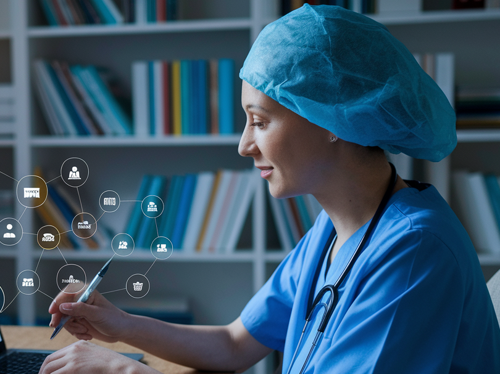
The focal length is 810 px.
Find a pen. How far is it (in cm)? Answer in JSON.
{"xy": [84, 296], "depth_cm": 107.4}
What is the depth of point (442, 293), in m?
0.872
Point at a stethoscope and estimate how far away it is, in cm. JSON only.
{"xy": [331, 300], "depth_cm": 96.4}
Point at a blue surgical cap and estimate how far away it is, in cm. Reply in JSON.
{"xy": [352, 82], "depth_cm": 95.0}
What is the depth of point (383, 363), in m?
0.849
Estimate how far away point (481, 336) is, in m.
0.921
